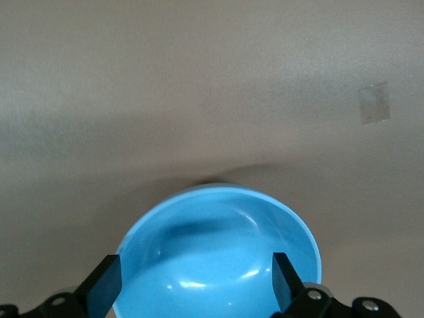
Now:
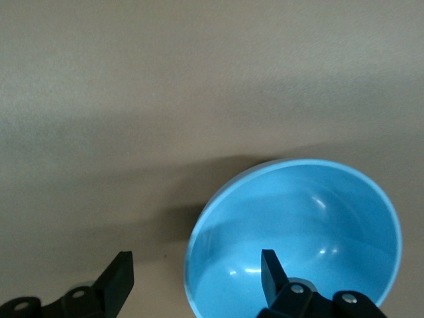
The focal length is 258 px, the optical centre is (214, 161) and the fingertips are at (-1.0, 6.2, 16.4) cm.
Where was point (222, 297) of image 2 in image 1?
[158, 309]
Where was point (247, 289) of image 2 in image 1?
[181, 303]
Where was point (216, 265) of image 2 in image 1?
[151, 276]
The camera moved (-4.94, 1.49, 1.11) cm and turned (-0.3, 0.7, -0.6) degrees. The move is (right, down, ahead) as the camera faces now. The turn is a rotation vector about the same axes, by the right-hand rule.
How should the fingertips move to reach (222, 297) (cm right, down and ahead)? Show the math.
Same point in image 1: (158, 309)
Lens distortion: small
Corrected for the turn = (158, 309) rotated by (0.3, -0.7, 0.6) degrees = (153, 307)
Parallax in x = 153 - 222 = -69 px
Pixels from centre = 153 - 214 = -61 px
Depth = (focal length · move right - pixels from centre · move ahead) / parallax = (258 · (-4.94) - (-61) · 1.11) / (-69) = (-1274.52 - (-67.71)) / (-69) = -1206.81 / (-69) = 17.5 cm
Right of the camera = (x - centre x) · depth / focal length = (222 - 214) · 17.5 / 258 = 0.5 cm
Down from the camera = (y - centre y) · depth / focal length = (297 - 161) · 17.5 / 258 = 9.2 cm
From the fingertips = (right, down, depth) - fingertips = (0.5, 9.2, 17.5) - (-1.0, 6.2, 16.4) = (1.5, 3.0, 1.1) cm
Is that point where the fingertips would close? no
